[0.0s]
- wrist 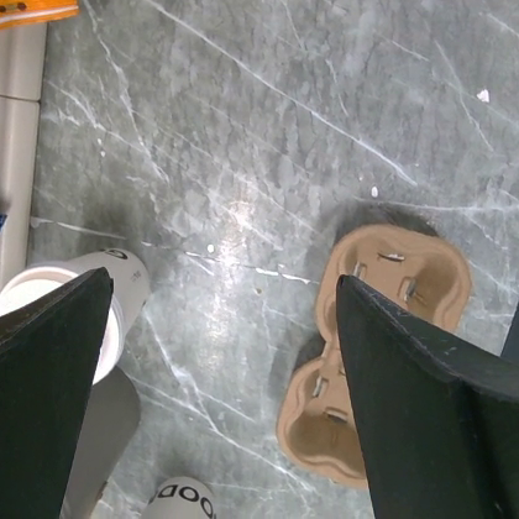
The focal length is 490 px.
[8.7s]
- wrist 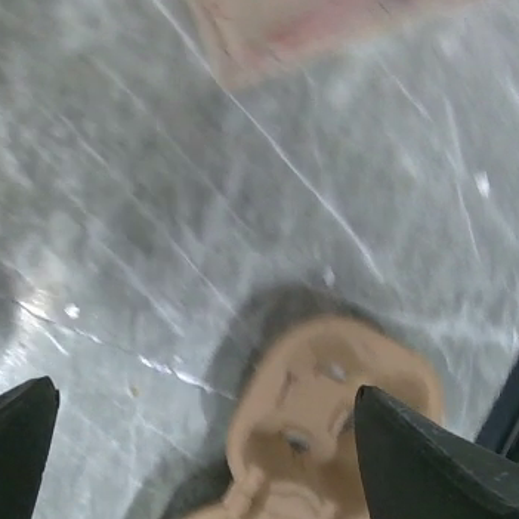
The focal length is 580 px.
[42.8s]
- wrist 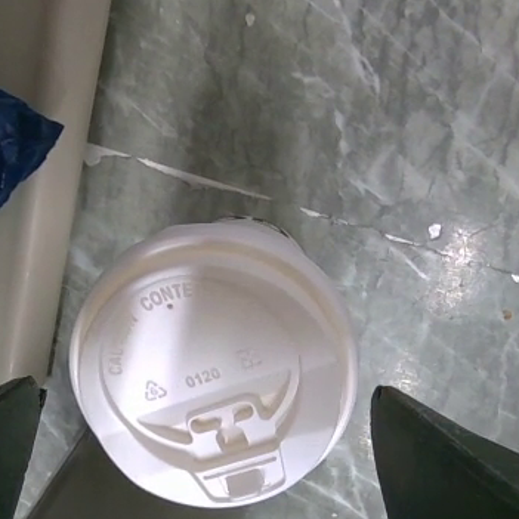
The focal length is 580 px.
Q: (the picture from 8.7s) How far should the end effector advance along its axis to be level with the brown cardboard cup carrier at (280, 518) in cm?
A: 3.4 cm
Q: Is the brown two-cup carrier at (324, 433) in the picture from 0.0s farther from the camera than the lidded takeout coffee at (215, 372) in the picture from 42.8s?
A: yes
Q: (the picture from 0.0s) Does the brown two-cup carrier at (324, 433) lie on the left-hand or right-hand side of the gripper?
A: right
